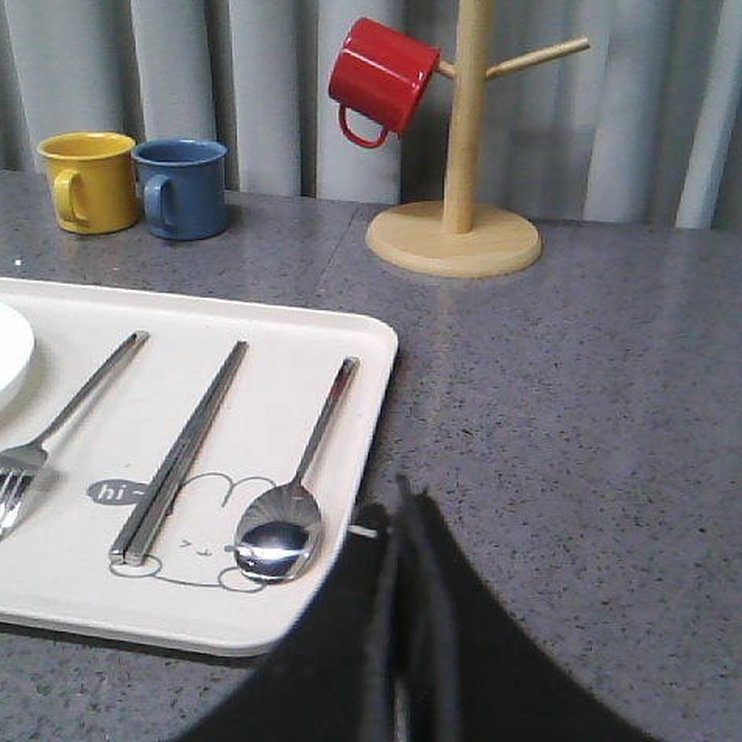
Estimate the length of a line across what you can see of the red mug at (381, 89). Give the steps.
Real size ≈ 6.9 cm
Endpoints: (333, 68), (416, 104)
Size in pixels = sqrt((416 - 333)^2 + (104 - 68)^2) = 90 px
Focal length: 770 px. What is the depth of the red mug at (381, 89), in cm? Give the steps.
Depth = focal length * real size / size in pixels = 770 * 6.9 / 90 = 59.0 cm
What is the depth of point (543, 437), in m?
0.419
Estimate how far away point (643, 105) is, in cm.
66.6
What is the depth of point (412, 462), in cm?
39.7
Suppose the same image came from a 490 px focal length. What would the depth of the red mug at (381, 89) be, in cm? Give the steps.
Depth = focal length * real size / size in pixels = 490 * 6.9 / 90 = 37.6 cm
